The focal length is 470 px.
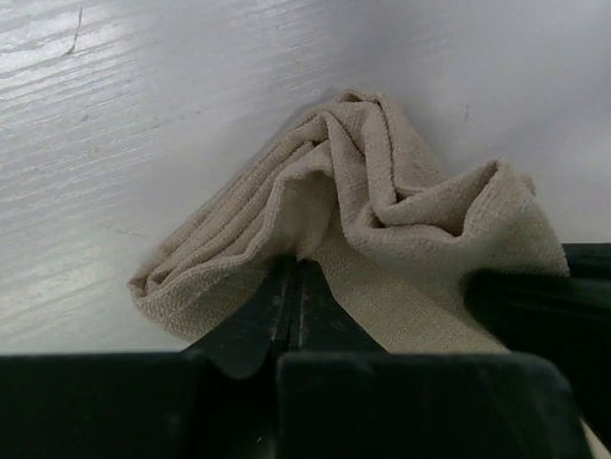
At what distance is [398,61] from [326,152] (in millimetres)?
37

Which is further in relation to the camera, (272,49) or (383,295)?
(383,295)

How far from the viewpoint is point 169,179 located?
0.14m

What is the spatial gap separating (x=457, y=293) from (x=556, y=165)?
0.09m

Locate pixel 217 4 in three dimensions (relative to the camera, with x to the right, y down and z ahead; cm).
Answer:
(-2.3, -6.0, 12.3)

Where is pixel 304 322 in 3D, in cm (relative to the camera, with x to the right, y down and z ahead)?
(0.0, 1.8, 9.2)

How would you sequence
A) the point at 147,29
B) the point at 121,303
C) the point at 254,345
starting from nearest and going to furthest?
1. the point at 254,345
2. the point at 147,29
3. the point at 121,303

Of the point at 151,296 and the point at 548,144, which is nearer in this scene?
the point at 151,296

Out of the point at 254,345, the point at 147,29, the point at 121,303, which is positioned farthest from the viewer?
the point at 121,303

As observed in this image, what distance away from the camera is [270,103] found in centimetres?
13.6

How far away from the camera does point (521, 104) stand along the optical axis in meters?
0.15

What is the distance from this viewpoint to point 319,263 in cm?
14.7

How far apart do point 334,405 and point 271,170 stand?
0.11 metres

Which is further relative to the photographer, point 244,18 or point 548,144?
point 548,144

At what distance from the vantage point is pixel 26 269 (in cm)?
13.8

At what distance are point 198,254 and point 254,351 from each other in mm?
65

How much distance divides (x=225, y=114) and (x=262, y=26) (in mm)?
26

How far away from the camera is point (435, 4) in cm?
13.5

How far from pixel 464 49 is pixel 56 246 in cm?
13.6

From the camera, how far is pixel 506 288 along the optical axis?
9.6cm

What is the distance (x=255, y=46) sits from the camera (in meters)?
0.13

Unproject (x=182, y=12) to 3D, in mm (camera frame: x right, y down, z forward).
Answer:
(-32, -57, 121)

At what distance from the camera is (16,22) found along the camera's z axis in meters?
0.11
